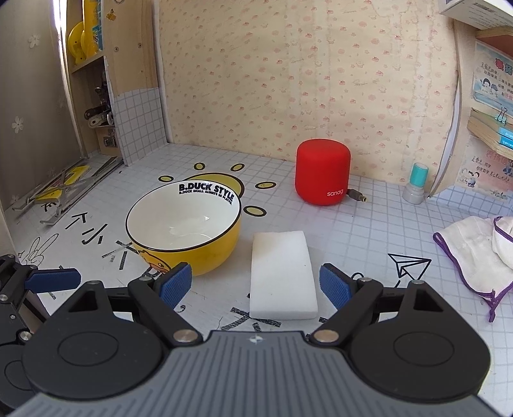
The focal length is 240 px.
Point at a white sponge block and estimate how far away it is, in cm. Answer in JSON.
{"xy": [282, 276], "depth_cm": 21.7}
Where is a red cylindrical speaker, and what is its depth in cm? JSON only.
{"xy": [322, 175], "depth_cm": 30.4}
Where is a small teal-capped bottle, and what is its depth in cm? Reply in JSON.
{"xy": [417, 188], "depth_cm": 32.4}
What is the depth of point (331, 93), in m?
0.349
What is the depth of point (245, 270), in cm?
24.7
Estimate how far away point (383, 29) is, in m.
0.246
